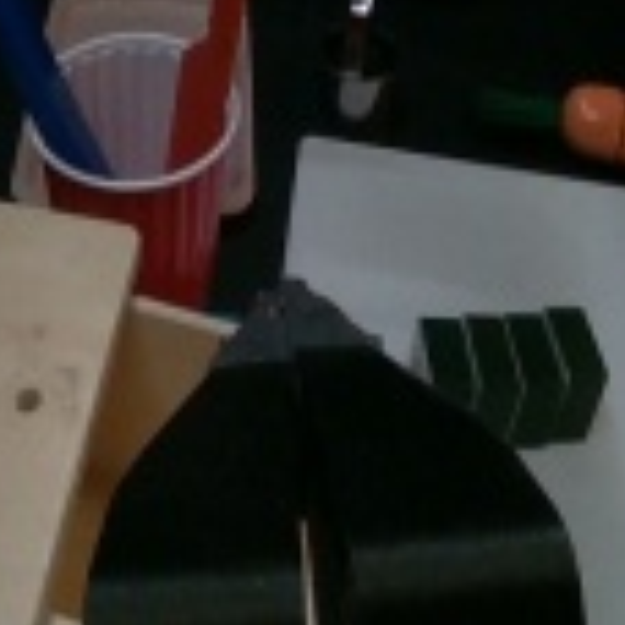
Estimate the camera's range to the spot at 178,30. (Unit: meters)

0.619 meters

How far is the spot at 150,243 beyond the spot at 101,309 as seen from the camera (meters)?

0.058 meters

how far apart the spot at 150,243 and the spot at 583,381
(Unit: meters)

0.208 meters

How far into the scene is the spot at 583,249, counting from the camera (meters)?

0.525 meters

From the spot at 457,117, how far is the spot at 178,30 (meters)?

0.211 meters

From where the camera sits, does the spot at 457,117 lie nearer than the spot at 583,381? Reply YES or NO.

NO

